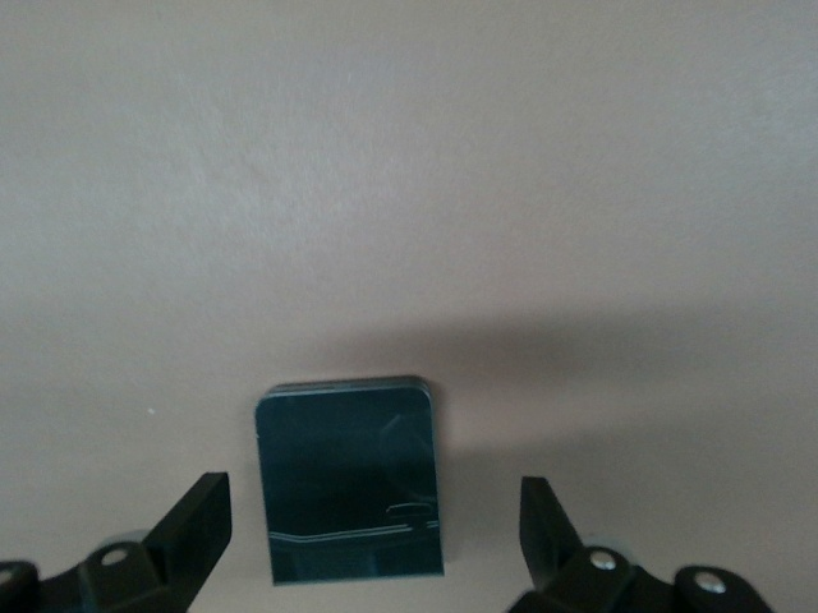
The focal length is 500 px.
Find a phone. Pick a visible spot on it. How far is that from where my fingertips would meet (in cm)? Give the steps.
Where the fingertips would meet: pixel (379, 488), depth ≈ 16.4 cm
Phone: pixel (345, 446), depth ≈ 20.0 cm
Ahead = object depth - fingertip depth = 20.0 - 16.4 = 3.6 cm
Right of the fingertips ≈ -1.6 cm
Down from the fingertips ≈ -0.4 cm
Total distance = sqrt(ahead^2 + right^2 + down^2) = sqrt(3.6^2 + (-1.6)^2 + (-0.4)^2) = 4.0 cm
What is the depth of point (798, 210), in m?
0.205
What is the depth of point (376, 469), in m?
0.201
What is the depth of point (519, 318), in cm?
21.0
